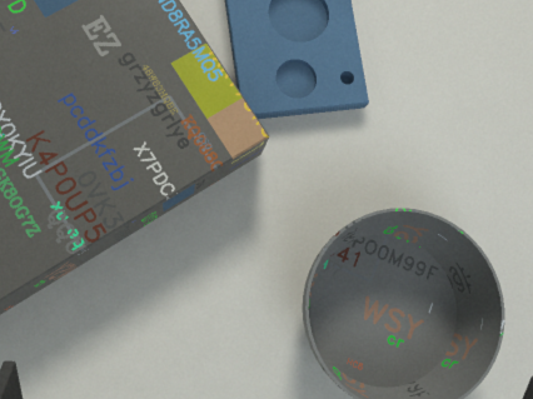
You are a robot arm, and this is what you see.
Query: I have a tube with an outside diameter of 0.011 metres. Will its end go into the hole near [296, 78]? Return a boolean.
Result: True
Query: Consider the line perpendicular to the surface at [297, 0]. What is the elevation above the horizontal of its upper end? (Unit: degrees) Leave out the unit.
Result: 90
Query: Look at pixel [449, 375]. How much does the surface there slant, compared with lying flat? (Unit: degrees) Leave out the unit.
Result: 74
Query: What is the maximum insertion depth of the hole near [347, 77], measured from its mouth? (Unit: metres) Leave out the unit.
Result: 0.006
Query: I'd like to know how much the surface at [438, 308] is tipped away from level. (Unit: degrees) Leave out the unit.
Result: 0
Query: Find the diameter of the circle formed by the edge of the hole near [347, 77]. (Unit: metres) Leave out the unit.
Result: 0.007
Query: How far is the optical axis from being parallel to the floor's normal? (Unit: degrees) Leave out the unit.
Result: 12
